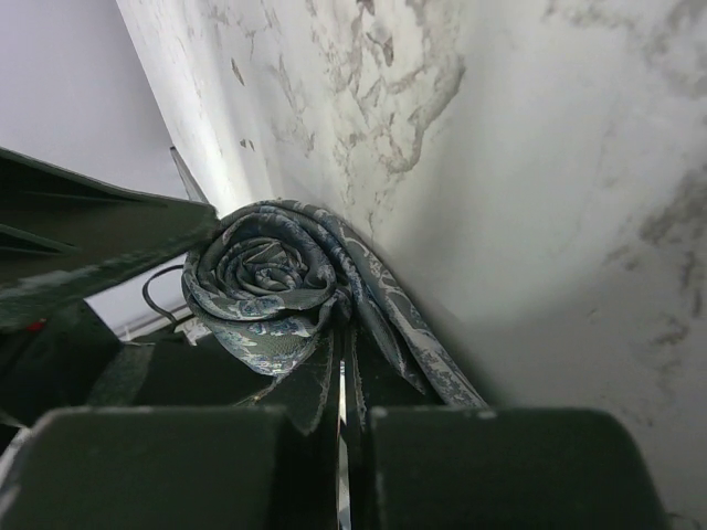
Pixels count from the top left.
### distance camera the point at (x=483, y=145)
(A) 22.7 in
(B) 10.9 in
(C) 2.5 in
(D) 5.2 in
C

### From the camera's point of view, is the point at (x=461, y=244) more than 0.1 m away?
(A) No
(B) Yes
A

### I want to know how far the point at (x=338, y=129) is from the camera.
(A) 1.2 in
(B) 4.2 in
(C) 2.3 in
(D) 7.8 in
B

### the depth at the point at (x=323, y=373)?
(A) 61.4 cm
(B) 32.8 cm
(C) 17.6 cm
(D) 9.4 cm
D

